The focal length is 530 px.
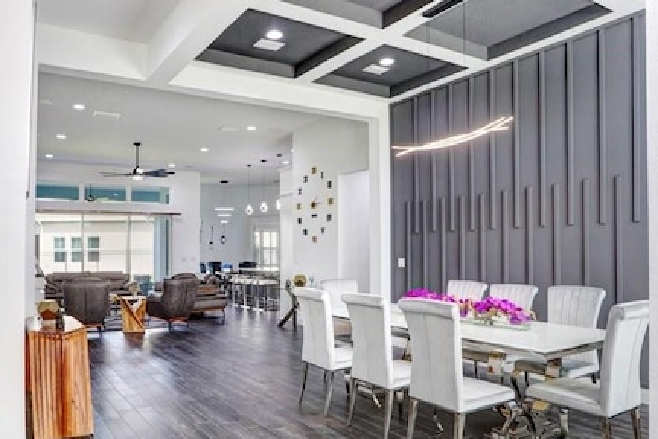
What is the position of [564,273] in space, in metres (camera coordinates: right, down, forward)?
(2.21, 0.52, 5.14)

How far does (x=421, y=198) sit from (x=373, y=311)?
11.3 ft

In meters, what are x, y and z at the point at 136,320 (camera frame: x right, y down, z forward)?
(-3.00, 1.57, 7.87)

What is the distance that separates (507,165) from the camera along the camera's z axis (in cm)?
569

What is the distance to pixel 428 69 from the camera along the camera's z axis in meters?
6.31

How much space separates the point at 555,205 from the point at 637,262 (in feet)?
2.96

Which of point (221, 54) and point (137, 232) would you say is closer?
point (221, 54)

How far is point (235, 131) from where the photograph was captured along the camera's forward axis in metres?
9.17

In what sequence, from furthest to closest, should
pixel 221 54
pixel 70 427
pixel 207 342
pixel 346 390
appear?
pixel 207 342
pixel 221 54
pixel 346 390
pixel 70 427

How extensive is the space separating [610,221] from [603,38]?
62.9 inches

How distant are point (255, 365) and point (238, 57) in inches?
134

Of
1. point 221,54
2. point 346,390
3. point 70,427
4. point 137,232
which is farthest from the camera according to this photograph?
point 137,232

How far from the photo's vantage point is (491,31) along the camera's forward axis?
210 inches

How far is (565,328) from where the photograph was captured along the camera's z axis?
3.79 meters

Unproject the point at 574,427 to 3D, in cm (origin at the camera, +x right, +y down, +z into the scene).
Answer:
(173, 148, 380)

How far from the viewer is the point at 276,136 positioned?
9646 mm

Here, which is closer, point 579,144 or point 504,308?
point 504,308

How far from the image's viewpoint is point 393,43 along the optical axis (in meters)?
5.37

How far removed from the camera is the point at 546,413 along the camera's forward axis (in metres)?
3.98

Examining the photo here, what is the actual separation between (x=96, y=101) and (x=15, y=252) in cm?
517

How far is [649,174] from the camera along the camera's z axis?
120 cm

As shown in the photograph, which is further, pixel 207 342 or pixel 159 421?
pixel 207 342

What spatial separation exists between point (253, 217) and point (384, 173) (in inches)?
425
